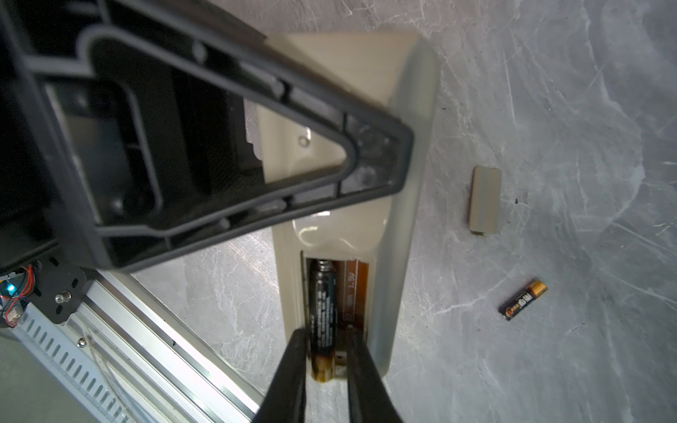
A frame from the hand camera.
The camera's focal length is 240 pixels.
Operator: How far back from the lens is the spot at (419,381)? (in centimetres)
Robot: 22.7 centimetres
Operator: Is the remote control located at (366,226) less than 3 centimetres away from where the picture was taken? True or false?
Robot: false
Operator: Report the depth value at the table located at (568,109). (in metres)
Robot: 0.212 metres
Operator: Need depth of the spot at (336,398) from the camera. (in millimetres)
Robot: 236 millimetres
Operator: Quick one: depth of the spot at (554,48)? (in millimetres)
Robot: 214 millimetres
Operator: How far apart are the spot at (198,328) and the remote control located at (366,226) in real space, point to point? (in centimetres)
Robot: 26.5 centimetres
